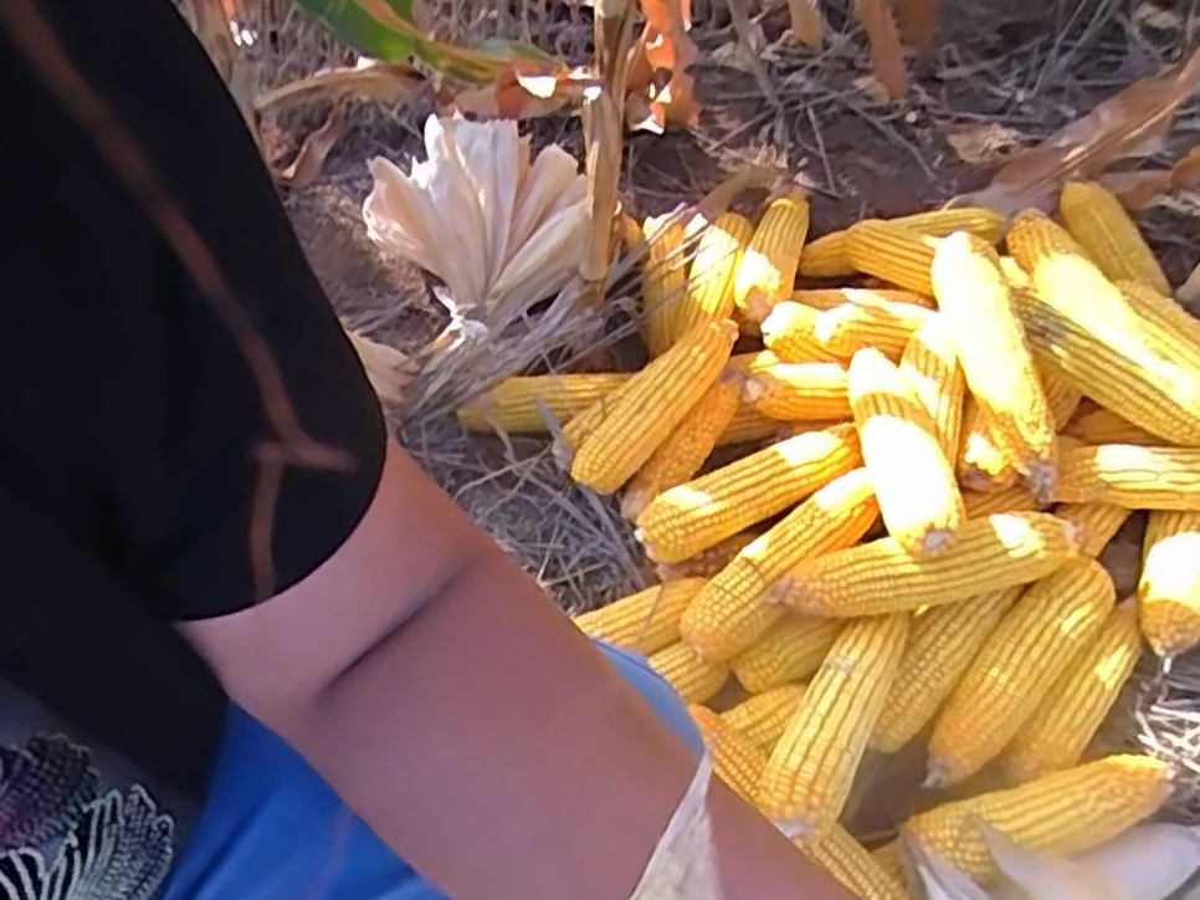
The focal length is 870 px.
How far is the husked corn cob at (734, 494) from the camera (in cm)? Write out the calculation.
Opposite edges: (637, 539), (859, 441)
Physical size ≈ 21.4 cm
Apparent size = sqrt((859 - 637)^2 + (539 - 441)^2) = 243 px
Distance = focal length * physical size / apparent size = 870 * 21.4 / 243 = 76.6 cm
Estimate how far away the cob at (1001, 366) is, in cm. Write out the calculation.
Opposite edges: (948, 234), (1050, 495)
Physical size ≈ 24.9 cm
Apparent size = sqrt((1050 - 948)^2 + (495 - 234)^2) = 280 px
Distance = focal length * physical size / apparent size = 870 * 24.9 / 280 = 77.4 cm
